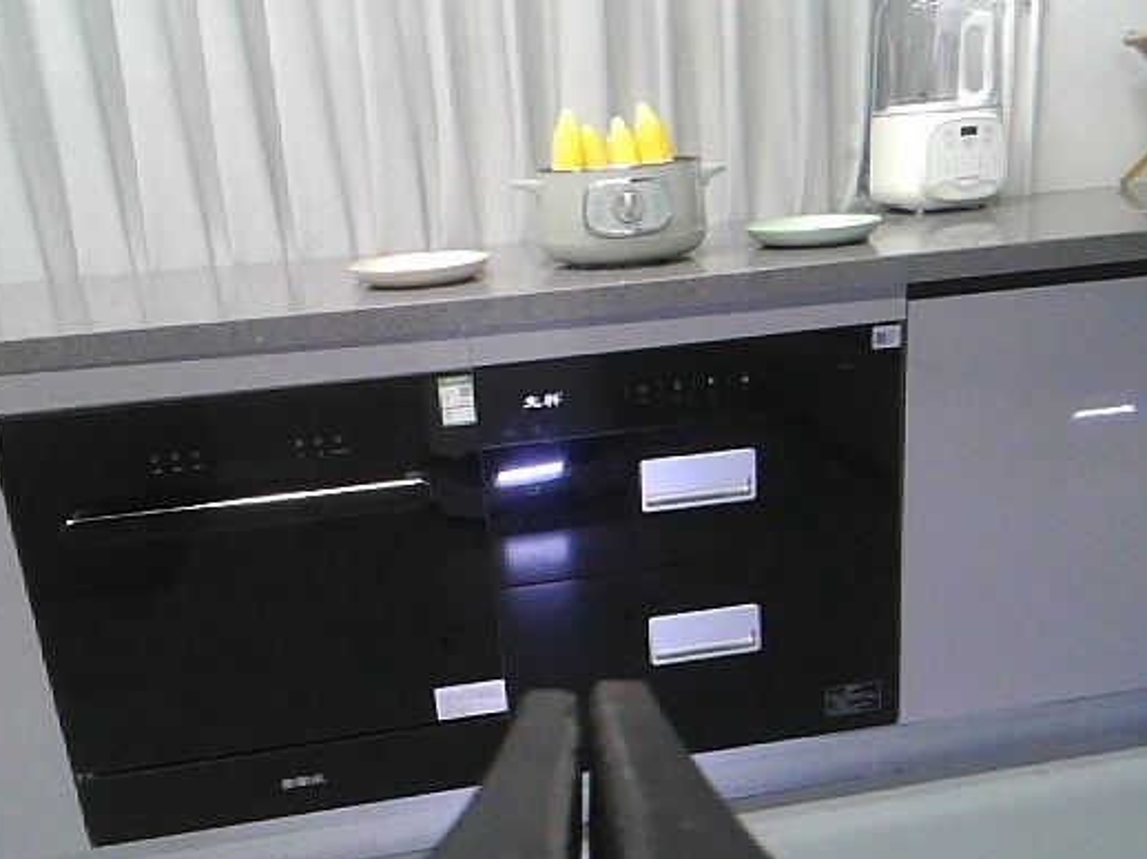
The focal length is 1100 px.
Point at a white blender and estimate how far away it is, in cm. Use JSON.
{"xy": [939, 122], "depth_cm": 180.4}
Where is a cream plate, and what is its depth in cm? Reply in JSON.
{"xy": [417, 266], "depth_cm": 158.6}
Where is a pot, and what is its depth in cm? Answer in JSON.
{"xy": [610, 215], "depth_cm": 146.2}
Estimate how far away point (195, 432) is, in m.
1.37
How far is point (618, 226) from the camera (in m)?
1.46
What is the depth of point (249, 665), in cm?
147.1
